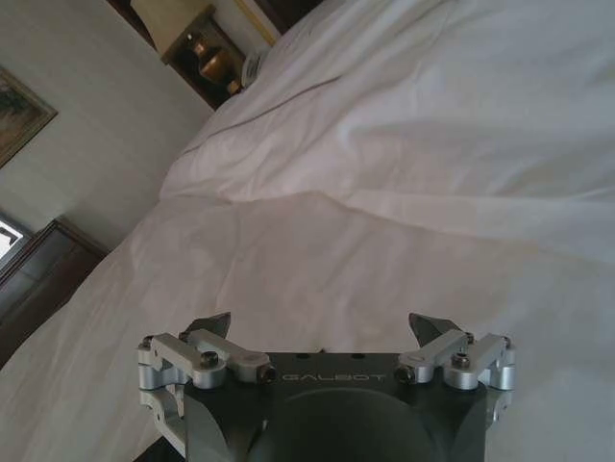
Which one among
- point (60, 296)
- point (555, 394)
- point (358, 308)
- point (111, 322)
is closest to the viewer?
point (555, 394)

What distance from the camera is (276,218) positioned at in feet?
1.647

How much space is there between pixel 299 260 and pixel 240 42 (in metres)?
2.285

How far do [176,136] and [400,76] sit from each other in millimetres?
3378

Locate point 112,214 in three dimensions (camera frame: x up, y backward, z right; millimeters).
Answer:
(170, -3197, -1621)

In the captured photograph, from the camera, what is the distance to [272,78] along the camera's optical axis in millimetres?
723

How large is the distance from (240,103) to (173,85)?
2.803m

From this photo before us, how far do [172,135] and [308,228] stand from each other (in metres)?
3.275

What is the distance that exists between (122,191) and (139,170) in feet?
0.744

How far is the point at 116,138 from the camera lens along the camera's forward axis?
3151mm

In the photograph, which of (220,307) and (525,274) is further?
(220,307)

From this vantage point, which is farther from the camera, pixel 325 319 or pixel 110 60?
pixel 110 60

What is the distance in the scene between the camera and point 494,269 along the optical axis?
0.755 ft

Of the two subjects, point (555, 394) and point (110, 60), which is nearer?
point (555, 394)

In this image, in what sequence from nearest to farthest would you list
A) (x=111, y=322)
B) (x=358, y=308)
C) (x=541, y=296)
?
(x=541, y=296) → (x=358, y=308) → (x=111, y=322)

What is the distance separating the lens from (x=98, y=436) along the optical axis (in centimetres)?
45.4

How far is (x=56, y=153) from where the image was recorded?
2959 millimetres

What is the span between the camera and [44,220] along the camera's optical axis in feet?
9.742

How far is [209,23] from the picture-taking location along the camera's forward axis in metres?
2.288

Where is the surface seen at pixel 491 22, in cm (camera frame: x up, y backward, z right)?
(14.9, -26.3, 13.3)

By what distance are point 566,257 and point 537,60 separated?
0.122m

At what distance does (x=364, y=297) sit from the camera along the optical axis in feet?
0.974

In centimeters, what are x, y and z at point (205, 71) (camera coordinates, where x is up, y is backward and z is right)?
(95.9, -221.6, -57.9)
